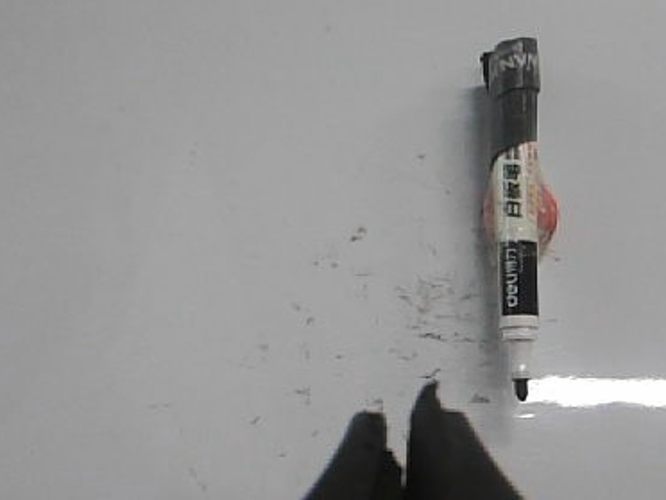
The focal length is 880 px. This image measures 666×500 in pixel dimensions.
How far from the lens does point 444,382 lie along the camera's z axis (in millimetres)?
341

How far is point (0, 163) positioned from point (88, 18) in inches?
2.90

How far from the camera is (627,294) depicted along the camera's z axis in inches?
13.25

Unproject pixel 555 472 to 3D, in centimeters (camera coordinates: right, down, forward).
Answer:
(8.5, 8.4, 32.6)

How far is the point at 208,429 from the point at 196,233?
80 mm

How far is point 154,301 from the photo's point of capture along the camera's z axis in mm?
367

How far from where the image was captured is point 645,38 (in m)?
0.36

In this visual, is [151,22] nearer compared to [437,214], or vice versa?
[437,214]

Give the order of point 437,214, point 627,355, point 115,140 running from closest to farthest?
point 627,355 → point 437,214 → point 115,140

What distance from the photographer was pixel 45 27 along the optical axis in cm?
40.3

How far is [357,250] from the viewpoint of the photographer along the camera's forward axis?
35.9 centimetres

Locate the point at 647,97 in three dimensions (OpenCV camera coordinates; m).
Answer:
(0.129, -0.063, 0.354)

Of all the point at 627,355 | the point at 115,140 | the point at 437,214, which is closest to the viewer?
the point at 627,355

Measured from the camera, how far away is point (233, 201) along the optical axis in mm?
372

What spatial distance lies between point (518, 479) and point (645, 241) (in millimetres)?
106

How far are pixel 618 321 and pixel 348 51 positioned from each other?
0.16 meters

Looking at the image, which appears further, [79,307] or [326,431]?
[79,307]

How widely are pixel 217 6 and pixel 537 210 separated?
170mm

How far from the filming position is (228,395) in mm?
353

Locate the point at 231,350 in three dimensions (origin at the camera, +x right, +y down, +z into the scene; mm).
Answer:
(-40, 40, 357)

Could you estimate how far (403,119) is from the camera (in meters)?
0.37

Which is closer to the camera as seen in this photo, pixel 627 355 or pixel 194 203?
pixel 627 355

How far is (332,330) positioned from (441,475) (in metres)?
0.25
